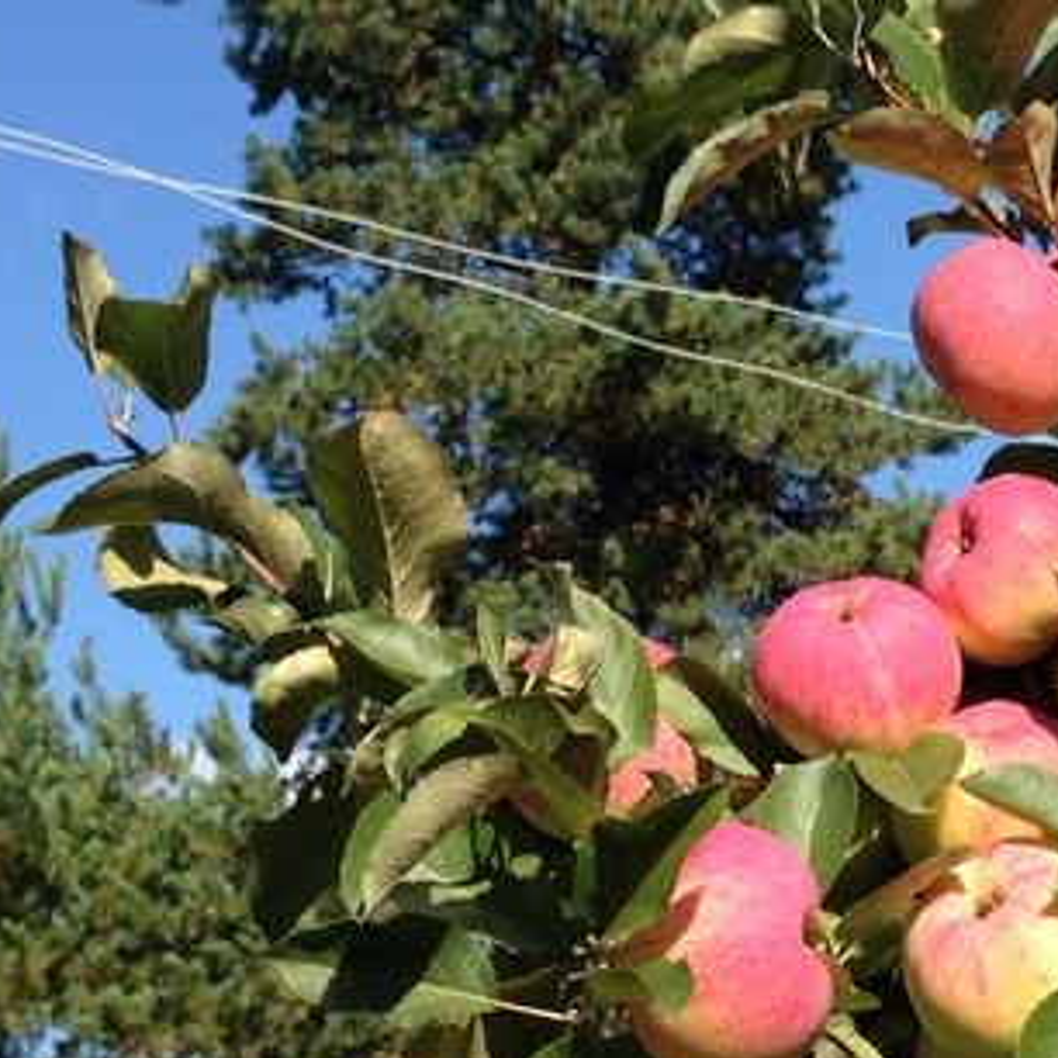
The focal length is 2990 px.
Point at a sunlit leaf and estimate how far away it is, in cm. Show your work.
Location: (388, 509)
Opposite edges: (357, 423), (430, 610)
Apparent size = sqrt((430 - 357)^2 + (610 - 423)^2) = 201 px
Real size ≈ 6.2 cm
Distance = focal length * real size / apparent size = 2990 * 6.2 / 201 = 92.2 cm
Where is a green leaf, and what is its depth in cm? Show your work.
Location: (195, 506)
Opposite edges: (91, 485), (309, 537)
Apparent size = sqrt((309 - 91)^2 + (537 - 485)^2) = 224 px
Real size ≈ 7.0 cm
Distance = focal length * real size / apparent size = 2990 * 7.0 / 224 = 93.4 cm
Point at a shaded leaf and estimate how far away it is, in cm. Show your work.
Location: (388, 969)
Opposite edges: (267, 959), (496, 983)
Apparent size = sqrt((496 - 267)^2 + (983 - 959)^2) = 230 px
Real size ≈ 6.8 cm
Distance = focal length * real size / apparent size = 2990 * 6.8 / 230 = 88.4 cm
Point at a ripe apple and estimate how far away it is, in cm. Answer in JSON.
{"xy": [738, 962], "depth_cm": 87.3}
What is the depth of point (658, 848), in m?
0.866
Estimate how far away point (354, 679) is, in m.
0.919
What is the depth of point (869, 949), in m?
0.970
